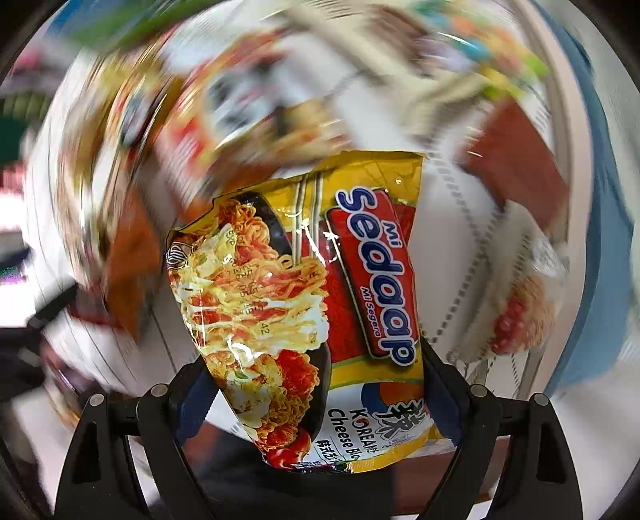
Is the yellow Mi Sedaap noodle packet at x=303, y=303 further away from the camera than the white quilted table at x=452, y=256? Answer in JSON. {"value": false}
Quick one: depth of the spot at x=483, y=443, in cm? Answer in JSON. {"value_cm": 4.3}
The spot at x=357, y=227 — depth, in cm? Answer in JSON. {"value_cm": 7.2}
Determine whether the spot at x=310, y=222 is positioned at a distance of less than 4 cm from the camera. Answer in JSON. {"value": false}
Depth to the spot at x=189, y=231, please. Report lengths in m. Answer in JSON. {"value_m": 0.078}
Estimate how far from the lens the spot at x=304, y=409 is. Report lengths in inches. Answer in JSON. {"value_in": 3.0}
